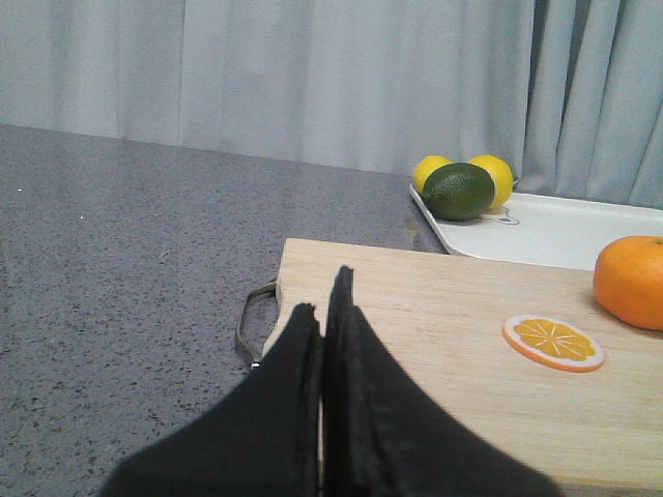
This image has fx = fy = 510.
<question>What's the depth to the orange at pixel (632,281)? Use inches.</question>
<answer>The camera is 13.2 in from the orange at pixel (632,281).</answer>
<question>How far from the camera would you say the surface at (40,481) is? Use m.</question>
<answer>About 0.190 m from the camera.</answer>
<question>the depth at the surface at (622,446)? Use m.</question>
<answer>Around 0.230 m.</answer>
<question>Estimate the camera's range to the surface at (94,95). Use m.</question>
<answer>About 0.726 m.</answer>
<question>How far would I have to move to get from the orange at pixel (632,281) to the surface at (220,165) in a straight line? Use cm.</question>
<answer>Estimated: 51.4 cm.</answer>
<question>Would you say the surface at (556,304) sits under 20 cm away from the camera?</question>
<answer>No</answer>
